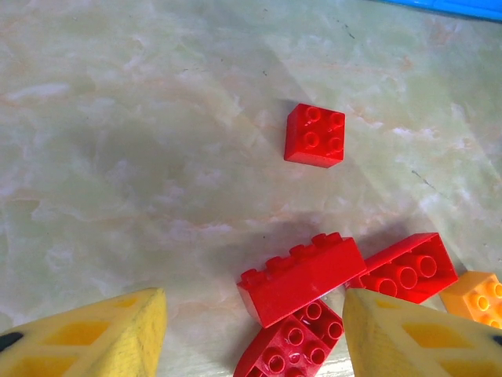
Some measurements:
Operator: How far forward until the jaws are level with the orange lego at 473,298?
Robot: 6.7 centimetres
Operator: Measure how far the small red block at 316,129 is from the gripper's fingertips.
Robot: 11.7 centimetres
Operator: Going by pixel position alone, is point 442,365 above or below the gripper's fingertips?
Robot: Below
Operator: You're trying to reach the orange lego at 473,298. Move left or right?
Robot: Right
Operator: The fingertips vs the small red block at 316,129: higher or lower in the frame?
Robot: Lower
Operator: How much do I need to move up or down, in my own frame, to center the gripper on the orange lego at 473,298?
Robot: 8.1 centimetres down
